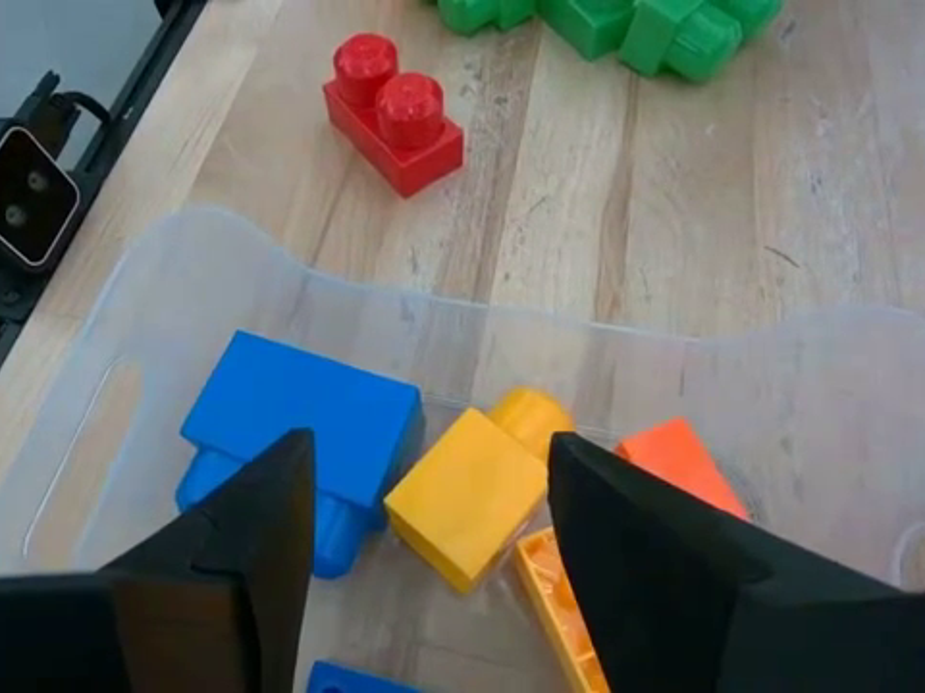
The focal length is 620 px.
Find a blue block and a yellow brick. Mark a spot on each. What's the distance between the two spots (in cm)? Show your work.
Blue block: at (297, 397), depth ≈ 18.5 cm
Yellow brick: at (484, 480), depth ≈ 16.9 cm
Gap across the image ≈ 5.7 cm
Depth gap = 18.5 - 16.9 = 1.6 cm
Total distance = sqrt(gap across the image^2 + depth gap^2) = sqrt(5.7^2 + 1.6^2) = 5.9 cm
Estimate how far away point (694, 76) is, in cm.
26.2
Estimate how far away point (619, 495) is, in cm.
7.9
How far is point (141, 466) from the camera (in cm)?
22.2
